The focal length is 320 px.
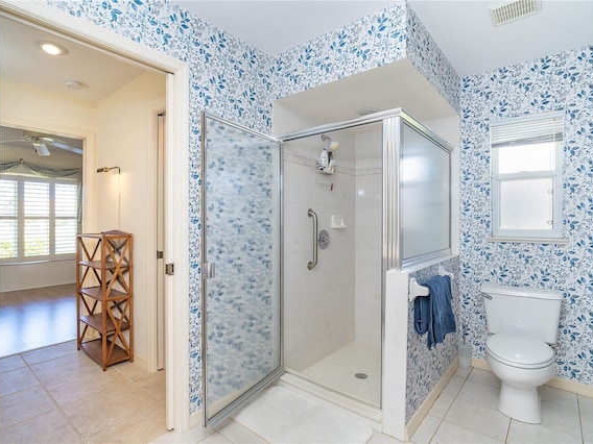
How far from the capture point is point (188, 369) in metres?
1.89

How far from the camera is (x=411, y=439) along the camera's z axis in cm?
185

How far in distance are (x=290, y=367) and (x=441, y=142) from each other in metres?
2.14

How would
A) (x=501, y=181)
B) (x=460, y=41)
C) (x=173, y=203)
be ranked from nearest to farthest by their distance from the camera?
(x=173, y=203) → (x=460, y=41) → (x=501, y=181)

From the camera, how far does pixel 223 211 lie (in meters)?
1.93

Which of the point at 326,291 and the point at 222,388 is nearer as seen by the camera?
the point at 222,388

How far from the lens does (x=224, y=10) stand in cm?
191

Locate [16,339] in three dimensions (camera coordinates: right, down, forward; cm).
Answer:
(-291, 122, 330)

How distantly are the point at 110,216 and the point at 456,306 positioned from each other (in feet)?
10.9

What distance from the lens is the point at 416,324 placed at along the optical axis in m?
1.93

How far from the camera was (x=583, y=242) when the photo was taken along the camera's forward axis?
2353 mm

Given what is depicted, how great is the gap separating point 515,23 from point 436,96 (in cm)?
58

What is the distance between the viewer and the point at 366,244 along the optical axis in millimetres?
3308

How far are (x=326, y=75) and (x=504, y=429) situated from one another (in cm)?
246

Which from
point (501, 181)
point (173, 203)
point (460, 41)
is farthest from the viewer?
point (501, 181)

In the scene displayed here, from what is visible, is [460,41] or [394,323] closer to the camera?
[394,323]

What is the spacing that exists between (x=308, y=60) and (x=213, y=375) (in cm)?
214

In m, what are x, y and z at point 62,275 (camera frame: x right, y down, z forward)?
(-4.51, 1.03, 6.14)

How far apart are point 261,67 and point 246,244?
1323mm

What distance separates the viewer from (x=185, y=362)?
1869mm

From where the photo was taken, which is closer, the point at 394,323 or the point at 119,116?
the point at 394,323

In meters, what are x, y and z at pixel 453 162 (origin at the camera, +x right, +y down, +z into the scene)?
(1.37, -0.52, 2.85)

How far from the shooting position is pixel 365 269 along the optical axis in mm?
3324
